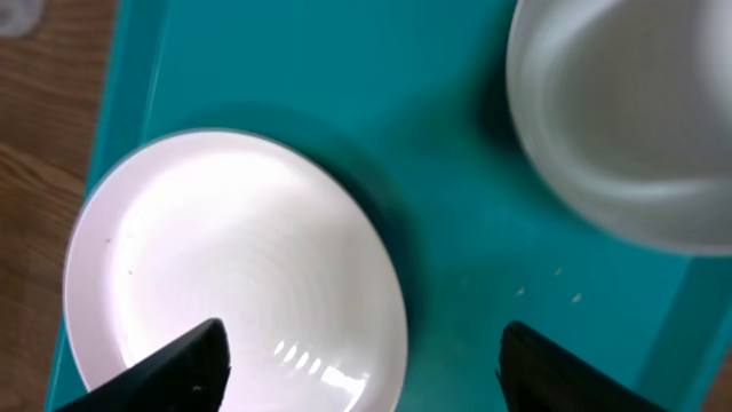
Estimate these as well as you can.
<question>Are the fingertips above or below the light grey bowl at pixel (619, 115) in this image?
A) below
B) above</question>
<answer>A</answer>
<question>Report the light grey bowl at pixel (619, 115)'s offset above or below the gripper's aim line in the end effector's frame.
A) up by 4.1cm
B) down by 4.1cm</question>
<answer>A</answer>
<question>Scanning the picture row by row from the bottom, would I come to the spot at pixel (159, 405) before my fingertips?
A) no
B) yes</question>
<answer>B</answer>
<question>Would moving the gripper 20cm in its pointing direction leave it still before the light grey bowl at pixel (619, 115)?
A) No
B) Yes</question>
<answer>A</answer>
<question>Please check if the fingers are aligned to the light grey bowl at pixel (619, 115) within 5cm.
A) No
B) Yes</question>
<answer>A</answer>
